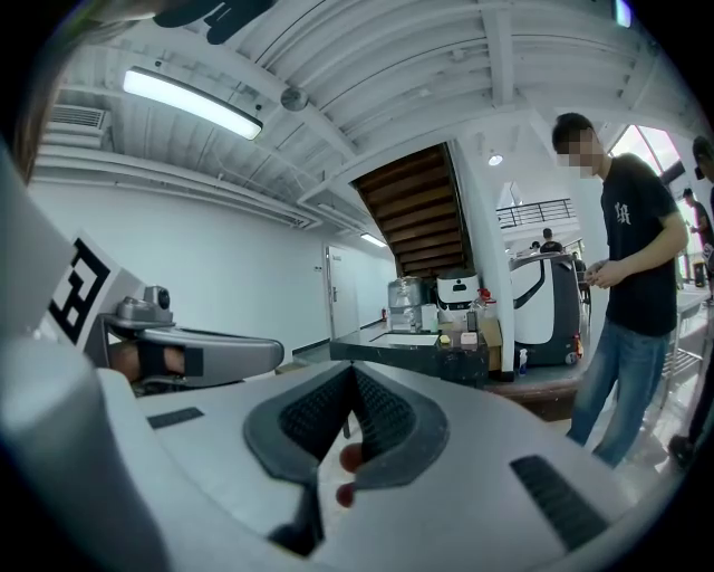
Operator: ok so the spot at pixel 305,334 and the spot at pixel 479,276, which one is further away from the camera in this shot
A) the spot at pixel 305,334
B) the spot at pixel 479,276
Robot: A
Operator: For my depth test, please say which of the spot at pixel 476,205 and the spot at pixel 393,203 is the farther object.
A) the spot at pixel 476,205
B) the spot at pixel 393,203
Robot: B
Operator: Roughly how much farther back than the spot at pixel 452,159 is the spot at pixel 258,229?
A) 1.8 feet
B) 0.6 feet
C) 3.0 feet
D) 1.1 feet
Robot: A
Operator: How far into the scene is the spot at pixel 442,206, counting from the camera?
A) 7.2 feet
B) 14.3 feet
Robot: A
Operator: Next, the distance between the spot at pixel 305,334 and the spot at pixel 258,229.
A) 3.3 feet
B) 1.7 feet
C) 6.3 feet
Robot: C
